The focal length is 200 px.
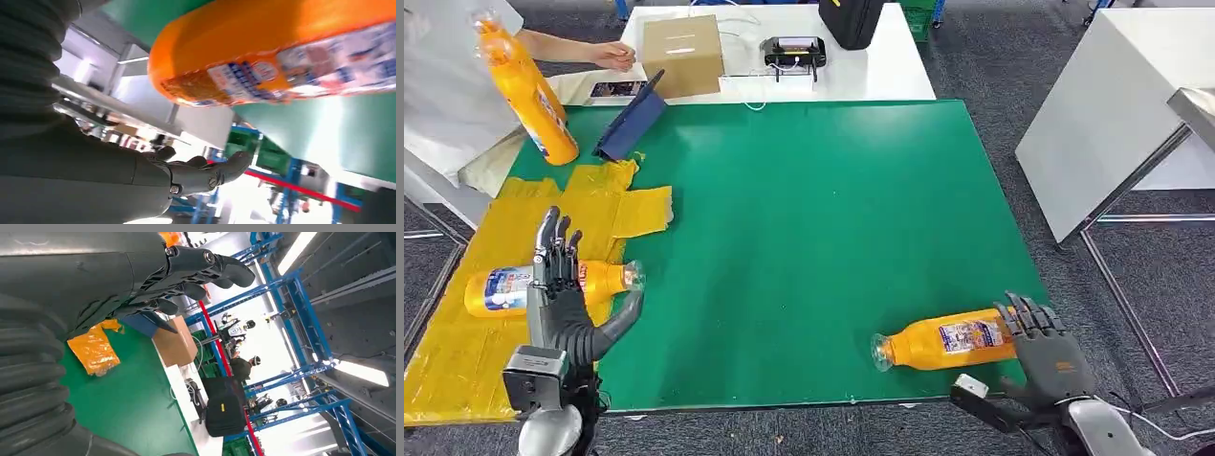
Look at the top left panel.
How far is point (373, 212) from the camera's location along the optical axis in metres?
0.75

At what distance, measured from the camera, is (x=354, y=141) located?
341 millimetres

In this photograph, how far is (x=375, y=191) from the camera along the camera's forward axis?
2.589 ft

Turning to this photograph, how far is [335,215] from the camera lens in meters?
1.93

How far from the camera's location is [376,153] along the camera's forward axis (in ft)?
1.21
